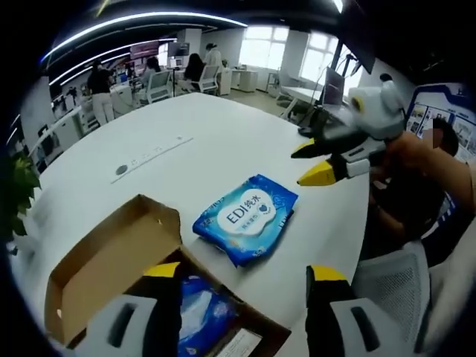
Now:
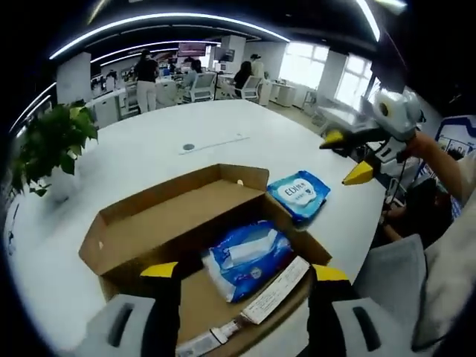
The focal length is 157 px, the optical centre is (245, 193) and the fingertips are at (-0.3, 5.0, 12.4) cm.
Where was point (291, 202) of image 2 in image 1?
[236, 234]
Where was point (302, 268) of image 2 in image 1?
[250, 342]
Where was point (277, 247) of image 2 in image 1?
[214, 316]
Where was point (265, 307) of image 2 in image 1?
out of view
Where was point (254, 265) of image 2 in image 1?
[185, 345]
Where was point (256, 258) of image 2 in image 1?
[186, 337]
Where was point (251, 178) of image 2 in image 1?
[166, 220]
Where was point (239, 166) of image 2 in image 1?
[155, 202]
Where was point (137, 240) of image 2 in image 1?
[84, 306]
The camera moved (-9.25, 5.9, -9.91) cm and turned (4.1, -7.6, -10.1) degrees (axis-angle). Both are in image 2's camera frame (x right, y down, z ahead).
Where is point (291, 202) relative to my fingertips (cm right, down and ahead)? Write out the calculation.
Match in image 1: (236, 234)
Lens distortion: small
With the camera's turn undone = (236, 234) rotated by (-4.1, 7.6, 10.1) degrees = (249, 246)
Shift in y = 246 - 202 = 44 px
Pixels from centre = 246 - 193 = 53 px
Depth = (focal length * move down - pixels from centre * move ahead) / shift = (157 * 5.9 - 53 * (-9.91)) / 44 = (926.3 - (-525.23)) / 44 = 1451.53 / 44 = 33.0 cm
Right of the camera ~ 9.9 cm
Down from the camera ~ 1.9 cm
Offset = (right, down, depth) - fingertips = (9.9, 1.9, 33.0) - (-0.3, 5.0, 12.4) = (10.2, -3.1, 20.6) cm
Is that point where the fingertips would close? no
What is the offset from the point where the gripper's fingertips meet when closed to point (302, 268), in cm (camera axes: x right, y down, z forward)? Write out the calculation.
Match in image 1: (250, 342)
Lens distortion: too large to triangulate
Depth by eye ~ 19.9 cm
Right of the camera ~ 8.3 cm
Down from the camera ~ 10.8 cm
Offset = (right, down, depth) - fingertips = (8.3, 10.8, 19.9) - (-0.3, 5.0, 12.4) = (8.6, 5.8, 7.5) cm
Is that point where the fingertips would close? no
